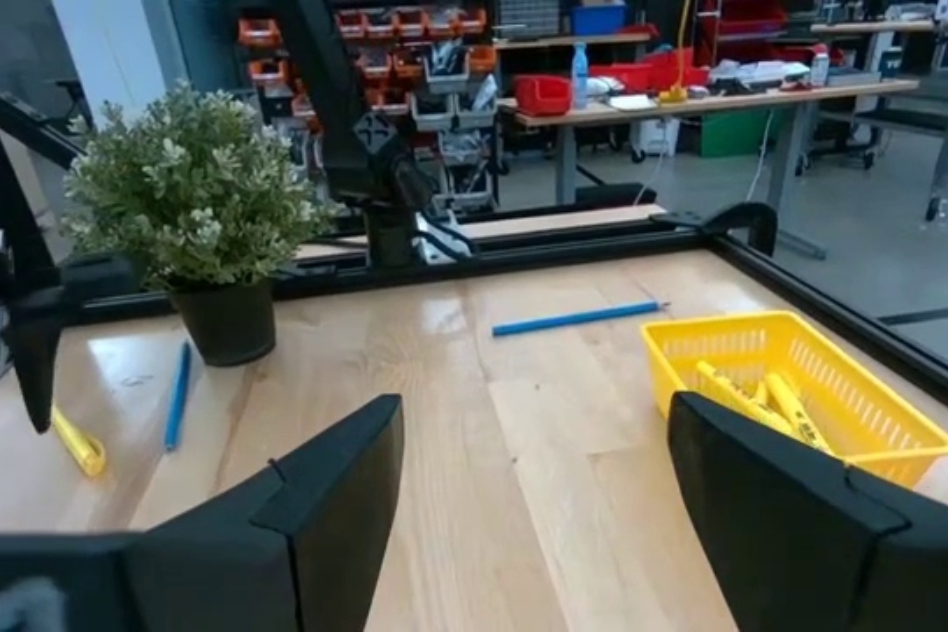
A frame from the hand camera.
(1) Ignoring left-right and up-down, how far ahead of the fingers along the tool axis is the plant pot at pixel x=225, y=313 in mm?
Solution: 331
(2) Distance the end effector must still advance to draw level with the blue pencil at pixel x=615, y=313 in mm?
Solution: 407
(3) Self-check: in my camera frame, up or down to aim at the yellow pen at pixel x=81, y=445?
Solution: down
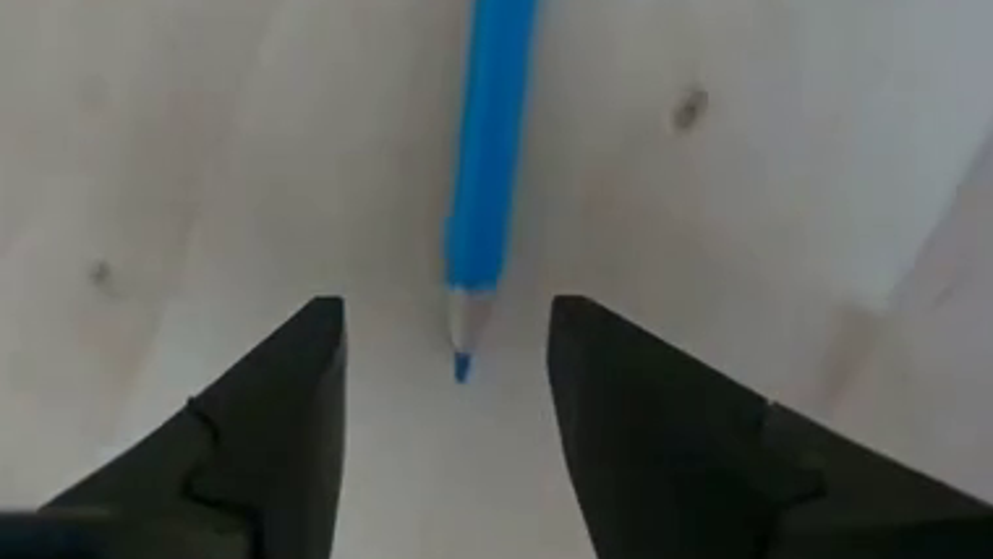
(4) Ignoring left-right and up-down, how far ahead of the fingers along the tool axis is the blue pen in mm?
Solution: 11
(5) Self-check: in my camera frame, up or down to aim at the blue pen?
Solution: up
